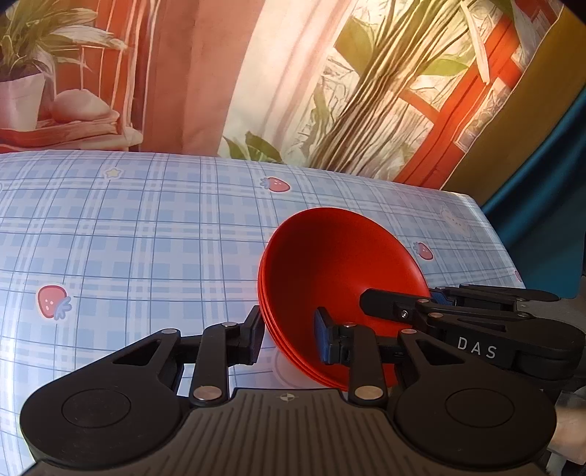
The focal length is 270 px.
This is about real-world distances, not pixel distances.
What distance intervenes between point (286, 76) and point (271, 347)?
29.7 cm

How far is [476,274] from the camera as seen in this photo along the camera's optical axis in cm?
31.0

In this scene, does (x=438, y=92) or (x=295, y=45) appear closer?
(x=295, y=45)

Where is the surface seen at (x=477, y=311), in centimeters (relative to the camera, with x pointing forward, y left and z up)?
(11.7, -10.1, -3.6)

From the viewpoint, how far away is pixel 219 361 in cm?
7.2

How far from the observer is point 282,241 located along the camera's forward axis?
0.15 meters

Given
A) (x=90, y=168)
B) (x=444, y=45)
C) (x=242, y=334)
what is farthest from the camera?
(x=444, y=45)

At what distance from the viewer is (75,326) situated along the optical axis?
0.13 meters

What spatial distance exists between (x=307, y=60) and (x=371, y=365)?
324 mm

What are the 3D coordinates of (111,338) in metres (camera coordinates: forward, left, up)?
(0.134, 0.109, -0.058)

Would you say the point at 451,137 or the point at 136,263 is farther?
the point at 451,137

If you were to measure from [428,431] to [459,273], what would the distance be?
0.32m

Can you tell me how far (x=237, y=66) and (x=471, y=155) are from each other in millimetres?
431

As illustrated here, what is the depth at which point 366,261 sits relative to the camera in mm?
185

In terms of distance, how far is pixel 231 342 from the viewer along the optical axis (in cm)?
9.6

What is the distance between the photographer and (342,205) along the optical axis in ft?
0.94

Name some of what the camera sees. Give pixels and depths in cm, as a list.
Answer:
- blue checked tablecloth (146, 237): 18.4 cm

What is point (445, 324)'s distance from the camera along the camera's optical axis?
0.12 metres
